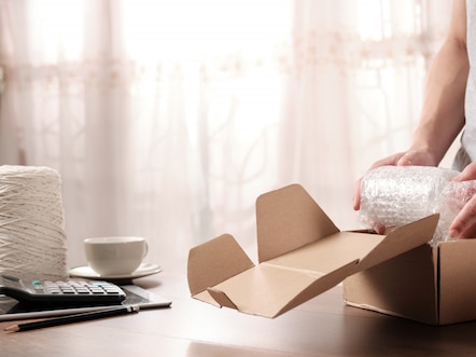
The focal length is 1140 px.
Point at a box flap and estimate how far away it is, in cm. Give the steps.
Pixel: (291, 256)
Edges: (190, 279), (435, 223)
Apparent size = √((435 − 190)² + (279 − 223)²) = 251 px
Actual size ≈ 29.8 cm
Distance from the camera = focal length × actual size ÷ apparent size = 1140 × 29.8 ÷ 251 = 135.3 cm
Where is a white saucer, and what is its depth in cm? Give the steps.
Pixel: (114, 277)
Edges: (70, 274), (161, 271)
Apparent size = √((161 − 70)² + (274 − 271)²) = 91 px
Actual size ≈ 13.9 cm
Distance from the camera = focal length × actual size ÷ apparent size = 1140 × 13.9 ÷ 91 = 174.1 cm
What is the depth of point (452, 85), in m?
1.83
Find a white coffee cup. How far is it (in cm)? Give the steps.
Pixel: (115, 255)
Edges: (85, 255), (147, 252)
Apparent size = √((147 − 85)² + (255 − 252)²) = 62 px
Actual size ≈ 9.0 cm
Distance from the camera = focal length × actual size ÷ apparent size = 1140 × 9.0 ÷ 62 = 165.5 cm
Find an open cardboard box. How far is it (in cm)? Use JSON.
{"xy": [346, 256], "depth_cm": 132.1}
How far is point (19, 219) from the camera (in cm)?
159.5
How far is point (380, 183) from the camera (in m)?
1.40
